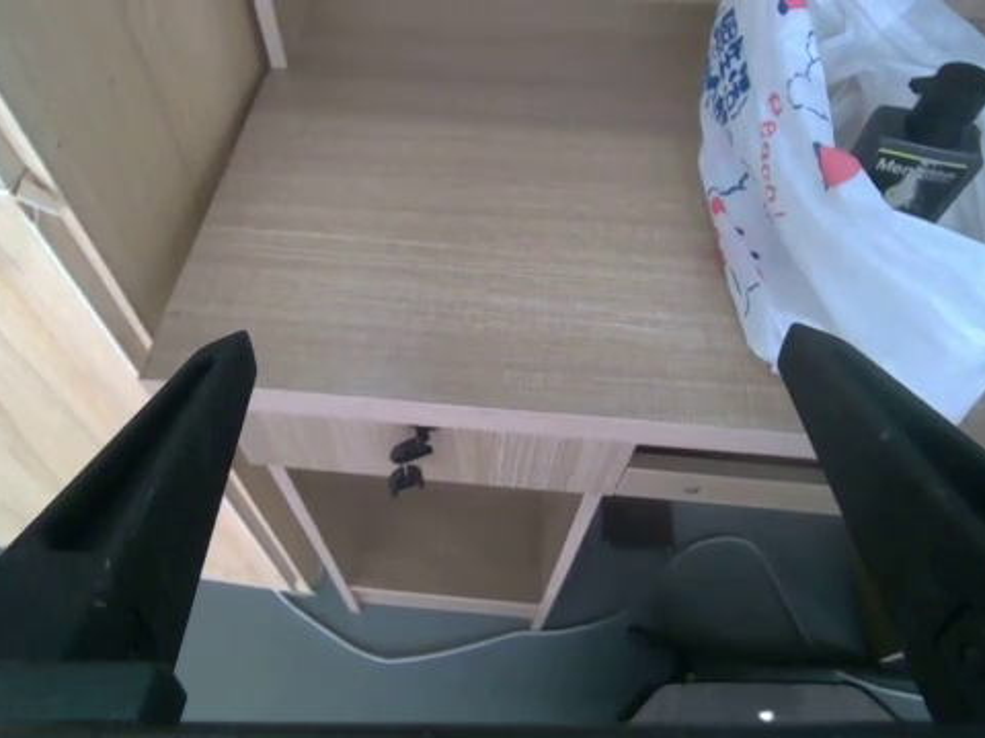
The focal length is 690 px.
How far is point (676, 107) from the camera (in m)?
0.557
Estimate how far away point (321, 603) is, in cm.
102.3
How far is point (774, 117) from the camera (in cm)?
38.9
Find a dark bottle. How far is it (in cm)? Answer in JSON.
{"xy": [918, 144], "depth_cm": 38.6}
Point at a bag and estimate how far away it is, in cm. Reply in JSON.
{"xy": [895, 279], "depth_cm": 33.1}
